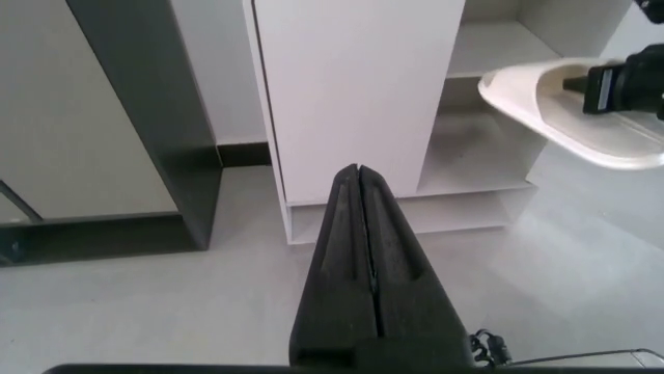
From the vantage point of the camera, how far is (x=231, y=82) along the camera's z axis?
559 millimetres

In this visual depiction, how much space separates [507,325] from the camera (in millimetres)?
480

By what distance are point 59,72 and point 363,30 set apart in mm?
284

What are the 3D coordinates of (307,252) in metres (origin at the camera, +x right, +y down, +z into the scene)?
(-0.038, 0.100, 0.554)

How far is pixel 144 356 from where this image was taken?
17.69 inches

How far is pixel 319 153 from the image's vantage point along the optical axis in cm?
41.1

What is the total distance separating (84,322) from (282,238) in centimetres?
30.7

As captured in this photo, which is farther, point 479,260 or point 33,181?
point 479,260

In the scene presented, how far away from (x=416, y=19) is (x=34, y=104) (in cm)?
37.8

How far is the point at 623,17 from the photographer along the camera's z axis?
0.326 metres

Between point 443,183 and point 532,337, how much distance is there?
24.8 cm

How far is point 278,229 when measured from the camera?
0.585m

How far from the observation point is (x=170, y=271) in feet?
1.736

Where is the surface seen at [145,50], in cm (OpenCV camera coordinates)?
(-21.2, -16.1, 38.3)

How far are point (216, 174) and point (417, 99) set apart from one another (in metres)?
0.418

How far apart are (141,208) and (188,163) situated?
89mm

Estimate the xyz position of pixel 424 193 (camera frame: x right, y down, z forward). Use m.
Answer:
(0.135, 0.003, 0.487)

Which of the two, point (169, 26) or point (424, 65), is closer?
point (424, 65)

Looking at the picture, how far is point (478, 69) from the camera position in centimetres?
38.9

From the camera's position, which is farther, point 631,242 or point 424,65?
point 631,242

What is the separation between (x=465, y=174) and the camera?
1.663 feet
